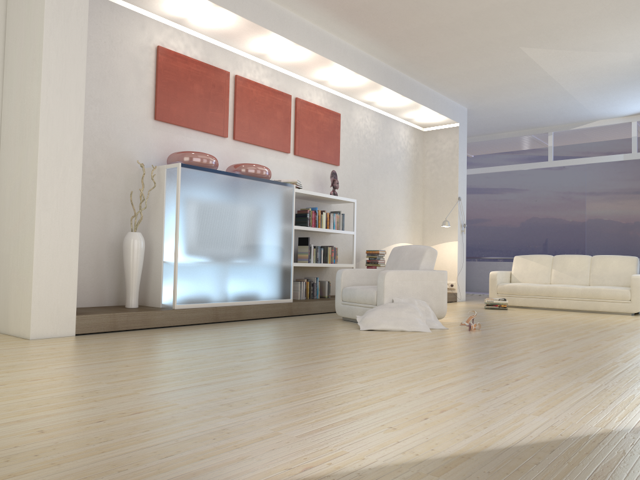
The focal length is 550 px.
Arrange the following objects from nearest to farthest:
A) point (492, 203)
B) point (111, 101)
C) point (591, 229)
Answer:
point (111, 101) < point (591, 229) < point (492, 203)

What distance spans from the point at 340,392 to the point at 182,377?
0.87 metres

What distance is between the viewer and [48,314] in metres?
4.28

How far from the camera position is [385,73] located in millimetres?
8140

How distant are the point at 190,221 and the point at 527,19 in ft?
15.1

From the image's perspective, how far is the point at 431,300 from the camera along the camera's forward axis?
584cm

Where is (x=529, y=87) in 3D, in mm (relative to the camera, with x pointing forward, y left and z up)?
(9050, -3424, 2495)

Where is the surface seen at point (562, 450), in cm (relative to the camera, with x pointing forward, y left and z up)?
(189, -83, -72)

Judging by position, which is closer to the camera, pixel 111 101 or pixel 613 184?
pixel 111 101

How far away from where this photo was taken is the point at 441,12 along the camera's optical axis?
6472 millimetres

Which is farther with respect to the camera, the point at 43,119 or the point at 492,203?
the point at 492,203

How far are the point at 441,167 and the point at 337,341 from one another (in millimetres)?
6518

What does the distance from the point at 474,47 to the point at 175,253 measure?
491 centimetres

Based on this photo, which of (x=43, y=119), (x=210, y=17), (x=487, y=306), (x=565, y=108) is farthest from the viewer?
(x=565, y=108)

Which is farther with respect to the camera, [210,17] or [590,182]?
[590,182]

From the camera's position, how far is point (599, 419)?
2.29m

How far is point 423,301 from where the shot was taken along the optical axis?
576cm

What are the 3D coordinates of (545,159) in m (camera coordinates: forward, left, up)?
(16.53, -6.74, 2.41)

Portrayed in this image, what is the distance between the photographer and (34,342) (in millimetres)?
4076

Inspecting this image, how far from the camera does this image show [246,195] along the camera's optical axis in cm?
597

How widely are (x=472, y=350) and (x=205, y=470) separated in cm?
290

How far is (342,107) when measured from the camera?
334 inches

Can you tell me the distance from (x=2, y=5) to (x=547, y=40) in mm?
6198
